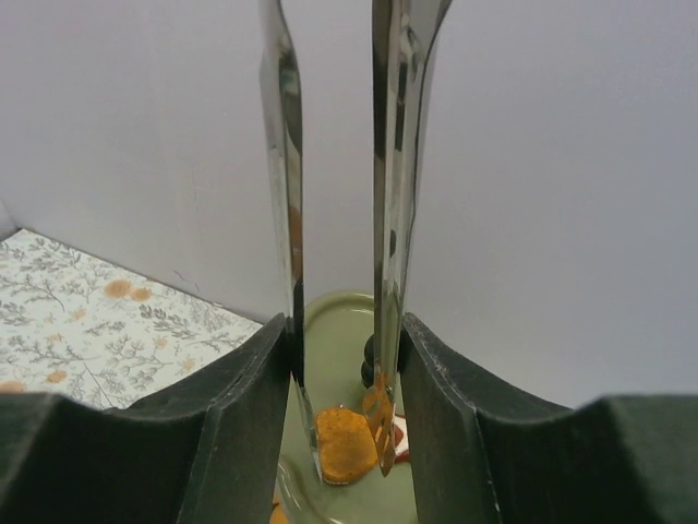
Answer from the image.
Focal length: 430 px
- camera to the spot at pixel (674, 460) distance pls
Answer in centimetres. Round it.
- about 3 cm
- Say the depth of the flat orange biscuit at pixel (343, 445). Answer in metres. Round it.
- about 0.28 m
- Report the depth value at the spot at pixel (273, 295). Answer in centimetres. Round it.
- about 62 cm
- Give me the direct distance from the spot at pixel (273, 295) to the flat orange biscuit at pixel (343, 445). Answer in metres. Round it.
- about 0.36 m
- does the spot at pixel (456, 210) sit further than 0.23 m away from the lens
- yes
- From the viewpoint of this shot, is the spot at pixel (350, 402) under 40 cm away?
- yes
